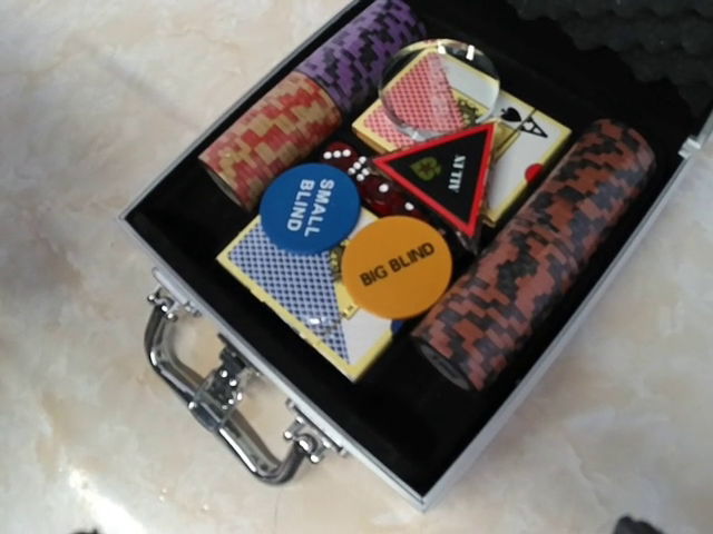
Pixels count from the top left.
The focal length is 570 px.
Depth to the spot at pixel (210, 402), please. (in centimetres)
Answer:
Looks like 25 centimetres.
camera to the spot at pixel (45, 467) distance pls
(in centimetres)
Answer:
26 centimetres from the camera.
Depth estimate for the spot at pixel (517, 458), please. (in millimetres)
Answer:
The spot at pixel (517, 458) sits about 236 millimetres away.
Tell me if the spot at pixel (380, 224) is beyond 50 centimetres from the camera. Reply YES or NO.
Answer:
NO
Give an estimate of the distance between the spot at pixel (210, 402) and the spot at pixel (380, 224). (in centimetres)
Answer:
Roughly 11 centimetres in a straight line.
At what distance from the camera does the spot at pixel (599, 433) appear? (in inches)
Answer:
I'd say 9 inches.
